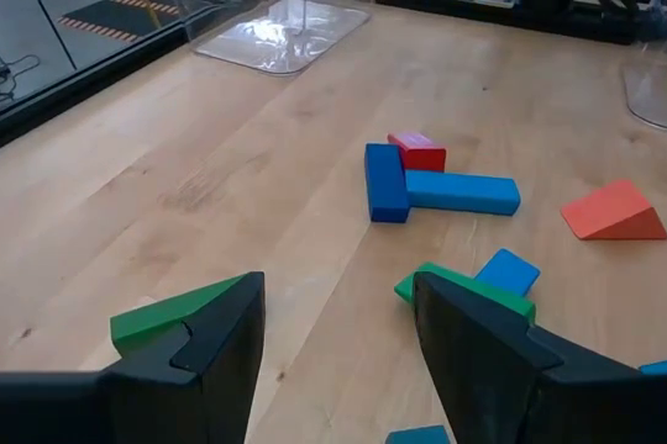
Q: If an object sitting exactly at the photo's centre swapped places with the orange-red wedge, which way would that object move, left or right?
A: right
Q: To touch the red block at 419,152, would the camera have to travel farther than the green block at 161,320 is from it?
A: yes
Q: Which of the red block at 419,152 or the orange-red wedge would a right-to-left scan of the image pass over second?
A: the red block
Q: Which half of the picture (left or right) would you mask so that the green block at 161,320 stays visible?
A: right
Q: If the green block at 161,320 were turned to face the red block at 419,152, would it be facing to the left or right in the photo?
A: right
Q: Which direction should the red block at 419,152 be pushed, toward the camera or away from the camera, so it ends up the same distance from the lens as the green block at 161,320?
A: toward the camera
